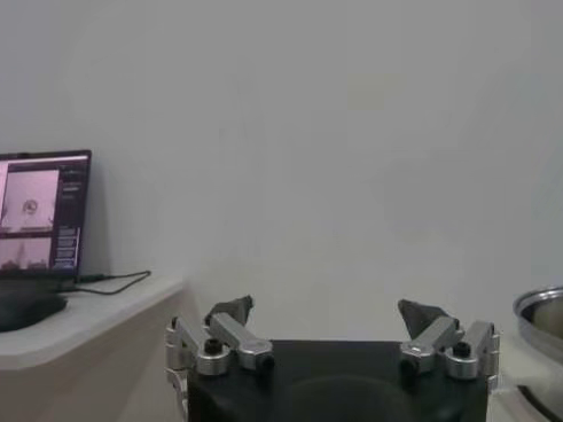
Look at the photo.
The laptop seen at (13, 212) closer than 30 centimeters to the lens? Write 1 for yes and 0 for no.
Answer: 0
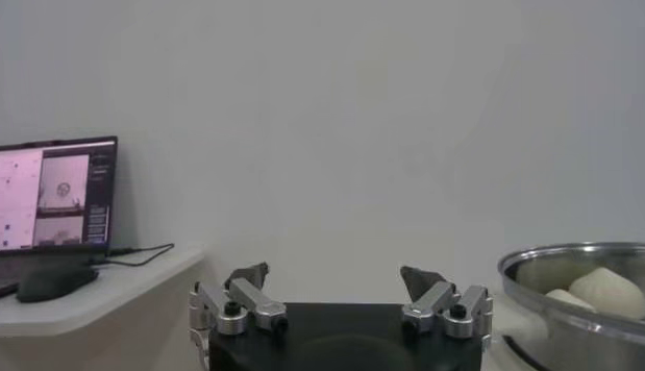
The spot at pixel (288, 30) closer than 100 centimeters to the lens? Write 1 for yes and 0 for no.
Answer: 1
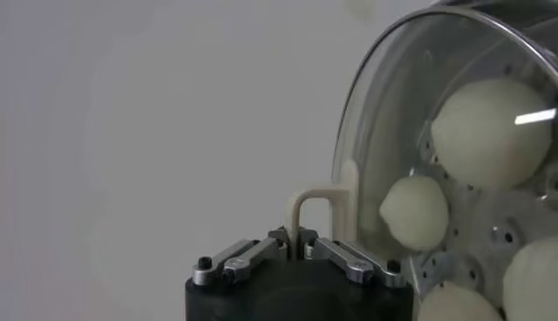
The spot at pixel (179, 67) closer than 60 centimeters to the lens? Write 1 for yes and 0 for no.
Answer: 1
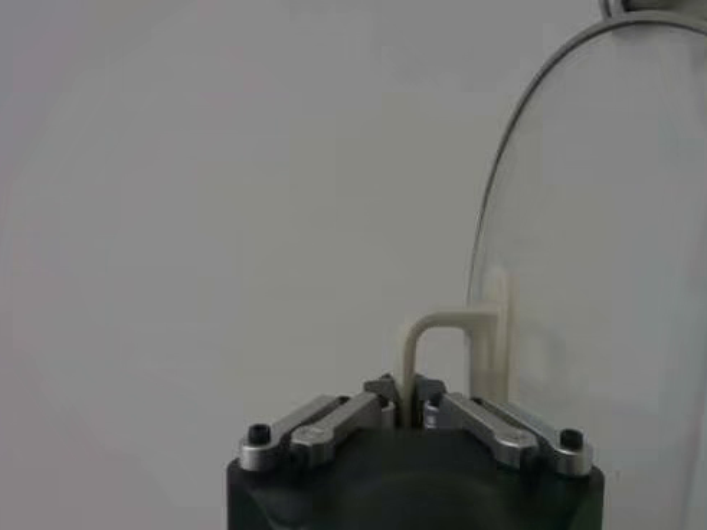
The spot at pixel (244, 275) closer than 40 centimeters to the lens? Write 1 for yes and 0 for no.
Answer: 0
